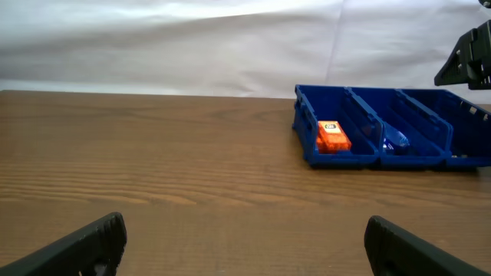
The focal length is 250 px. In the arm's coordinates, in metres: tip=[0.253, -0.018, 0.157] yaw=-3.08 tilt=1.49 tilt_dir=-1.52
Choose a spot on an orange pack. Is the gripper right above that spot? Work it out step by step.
Orange pack: at (333, 142)
Going straight down, the gripper lands: below the image
Gap right in the image ≈ 0.130 m
Gap up in the image ≈ 0.262 m
Image right, in the arm's axes = (cos(yaw), sin(yaw)) = (cos(-3.08), sin(-3.08)) = (-0.998, -0.062)
Image up, in the arm's axes = (-sin(yaw), cos(yaw)) = (0.062, -0.998)
Move = gap right × image right + gap up × image up = 0.130 × (-0.998, -0.062) + 0.262 × (0.062, -0.998) = (-0.113, -0.270) m
New position = tip + move = (0.253, -0.018) + (-0.113, -0.270) = (0.140, -0.288) m
Length of the move = √((-0.113)² + (-0.270)²) = 0.293 m
Lined up (within 0.02 m)? 0.293 ≥ 0.02, so no
